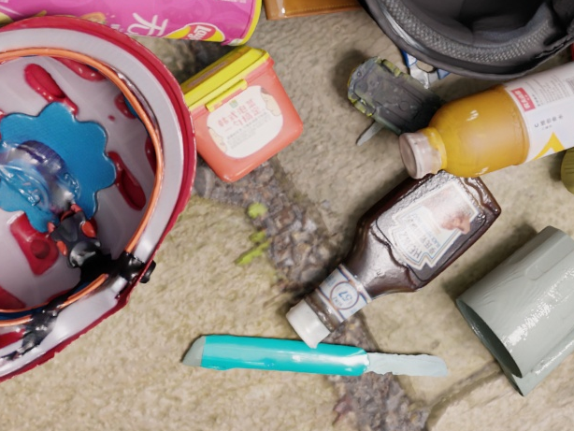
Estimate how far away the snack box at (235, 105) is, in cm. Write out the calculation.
Edge pixels: (196, 147), (285, 89)
True size ≈ 8.3 cm
Size in pixels = √((285 - 196)² + (147 - 89)²) = 106 px
Focal length ≈ 860 px
Distance from the camera = focal length · true size / size in pixels = 860 · 8.3 / 106 = 67.3 cm
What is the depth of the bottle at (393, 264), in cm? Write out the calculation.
Edge pixels: (294, 329), (481, 180)
True size ≈ 19.9 cm
Size in pixels = √((481 - 294)² + (329 - 180)²) = 239 px
Distance from the camera = focal length · true size / size in pixels = 860 · 19.9 / 239 = 71.6 cm
